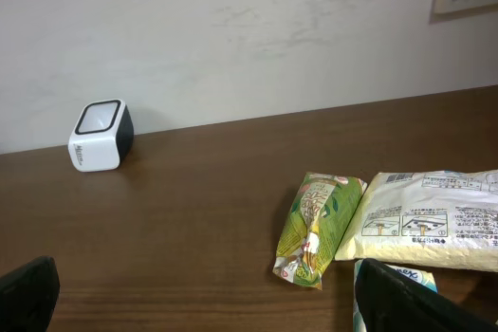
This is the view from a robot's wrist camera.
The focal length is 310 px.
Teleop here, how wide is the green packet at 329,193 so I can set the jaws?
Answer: 2.0 inches
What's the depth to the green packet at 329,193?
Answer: 11.8 inches
